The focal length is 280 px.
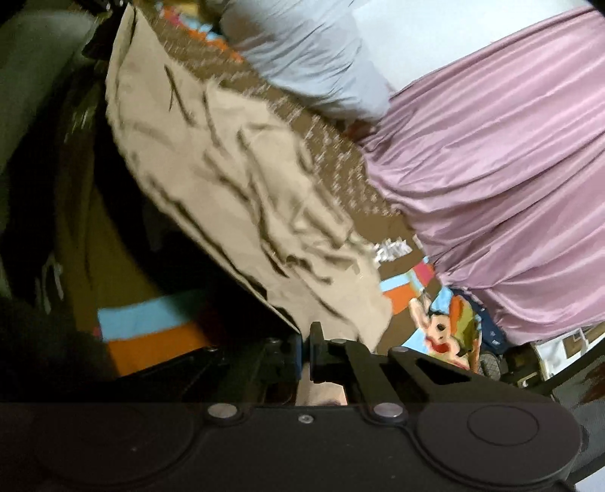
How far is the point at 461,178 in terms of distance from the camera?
1112 millimetres

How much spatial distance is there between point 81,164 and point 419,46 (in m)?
1.870

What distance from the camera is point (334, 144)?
0.992 metres

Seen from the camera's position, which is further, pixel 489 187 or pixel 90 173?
pixel 489 187

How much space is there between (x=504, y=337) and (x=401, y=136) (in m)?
1.190

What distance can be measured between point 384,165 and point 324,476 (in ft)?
4.472

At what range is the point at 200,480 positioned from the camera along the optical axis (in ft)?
0.116

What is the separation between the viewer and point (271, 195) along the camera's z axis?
38.7cm

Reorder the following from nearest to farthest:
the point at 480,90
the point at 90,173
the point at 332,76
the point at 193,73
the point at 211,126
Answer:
the point at 90,173, the point at 211,126, the point at 193,73, the point at 332,76, the point at 480,90

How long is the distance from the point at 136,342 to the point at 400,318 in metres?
0.570

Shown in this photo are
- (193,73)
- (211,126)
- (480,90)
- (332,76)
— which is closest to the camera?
(211,126)

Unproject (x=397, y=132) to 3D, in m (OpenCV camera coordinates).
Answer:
(0.483, -0.675, 1.326)

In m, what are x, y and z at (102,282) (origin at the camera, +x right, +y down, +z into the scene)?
(-0.153, 0.016, 0.173)

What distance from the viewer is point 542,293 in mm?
1112

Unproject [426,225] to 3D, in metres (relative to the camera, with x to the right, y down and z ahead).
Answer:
(0.601, -0.176, 1.317)

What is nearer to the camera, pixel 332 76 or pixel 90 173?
pixel 90 173

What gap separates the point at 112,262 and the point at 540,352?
179.6 centimetres

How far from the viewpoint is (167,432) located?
0.151 feet

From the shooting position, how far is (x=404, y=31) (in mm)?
1281

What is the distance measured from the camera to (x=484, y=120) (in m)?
1.048

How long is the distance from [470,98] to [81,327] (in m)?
1.641

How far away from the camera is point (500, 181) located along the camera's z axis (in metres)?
1.081

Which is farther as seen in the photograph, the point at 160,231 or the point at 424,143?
the point at 424,143
